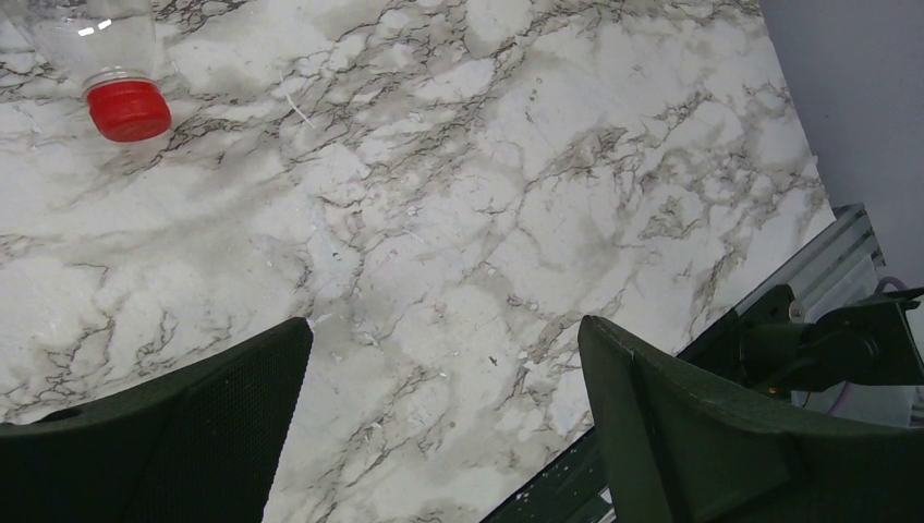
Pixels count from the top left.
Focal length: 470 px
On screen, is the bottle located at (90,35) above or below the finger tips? above
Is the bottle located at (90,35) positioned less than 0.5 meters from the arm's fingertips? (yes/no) yes
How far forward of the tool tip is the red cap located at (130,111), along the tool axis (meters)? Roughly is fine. 0.12 meters
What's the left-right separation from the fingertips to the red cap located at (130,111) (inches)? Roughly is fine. left: 6 inches
